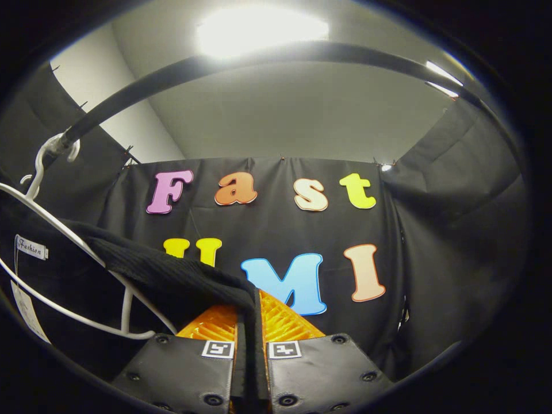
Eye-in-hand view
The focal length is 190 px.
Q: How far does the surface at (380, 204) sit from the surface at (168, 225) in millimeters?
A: 1152 mm
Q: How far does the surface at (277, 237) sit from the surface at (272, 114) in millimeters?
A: 1815 mm
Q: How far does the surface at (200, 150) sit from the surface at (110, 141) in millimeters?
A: 1710 mm
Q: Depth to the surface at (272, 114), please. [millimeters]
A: 1955 mm
